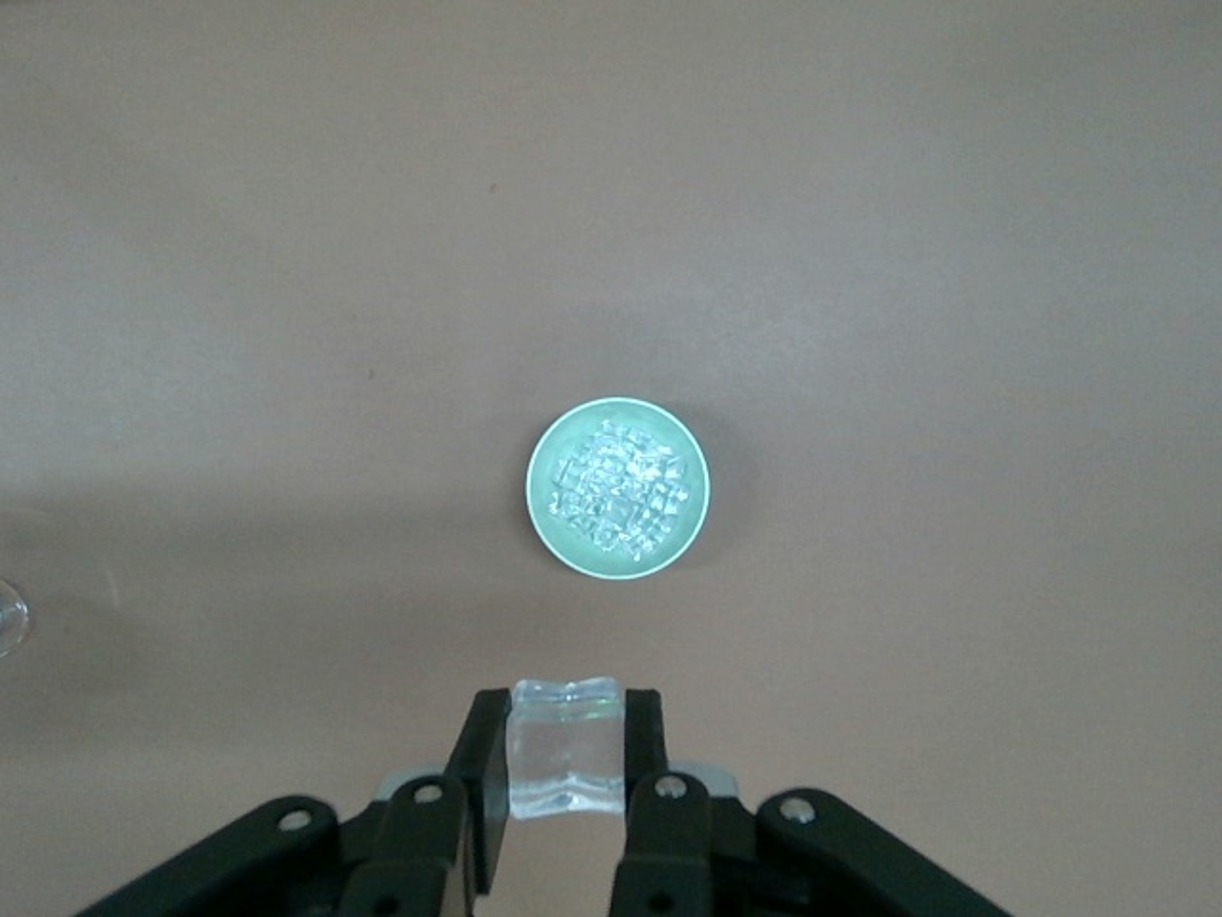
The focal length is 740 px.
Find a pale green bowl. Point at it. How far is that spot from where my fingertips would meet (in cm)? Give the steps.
Where the fingertips would meet: at (566, 730), depth ~ 16.4 cm
Pale green bowl: at (569, 545), depth ~ 56.6 cm
Ahead = object depth - fingertip depth = 56.6 - 16.4 = 40.2 cm
Right of the fingertips ~ -2.4 cm
Down from the fingertips ~ 0.4 cm
Total distance = sqrt(ahead**2 + right**2 + down**2) = sqrt(40.2**2 + (-2.4)**2 + 0.4**2) = 40.3 cm
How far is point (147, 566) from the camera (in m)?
0.609
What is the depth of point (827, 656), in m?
0.603
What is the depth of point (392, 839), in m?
0.104
